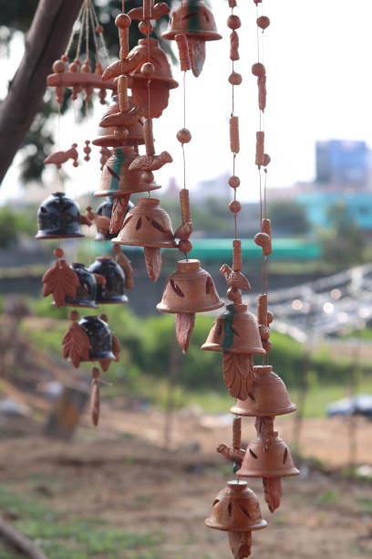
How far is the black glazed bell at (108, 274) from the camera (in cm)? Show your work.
Endpoints: (102, 257), (115, 304)
True span ≈ 6.5 cm
Span in the image = sqrt((115 - 102)^2 + (304 - 257)^2) = 49 px
Focal length ≈ 1580 px
Depth = focal length * true span / span in the image = 1580 * 6.5 / 49 = 209.6 cm
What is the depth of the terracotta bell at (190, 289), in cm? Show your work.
Endpoints: (157, 304), (223, 304)
True span ≈ 7.2 cm
Span in the image = 223 - 157 = 66 px
Depth = focal length * true span / span in the image = 1580 * 7.2 / 66 = 172.4 cm
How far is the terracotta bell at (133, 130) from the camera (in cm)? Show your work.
Endpoints: (92, 140), (144, 140)
True span ≈ 5.9 cm
Span in the image = 144 - 92 = 52 px
Depth = focal length * true span / span in the image = 1580 * 5.9 / 52 = 179.3 cm
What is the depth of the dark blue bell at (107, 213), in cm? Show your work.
Endpoints: (130, 200), (107, 240)
True span ≈ 6.2 cm
Span in the image = sqrt((130 - 107)^2 + (240 - 200)^2) = 46 px
Depth = focal length * true span / span in the image = 1580 * 6.2 / 46 = 213.0 cm
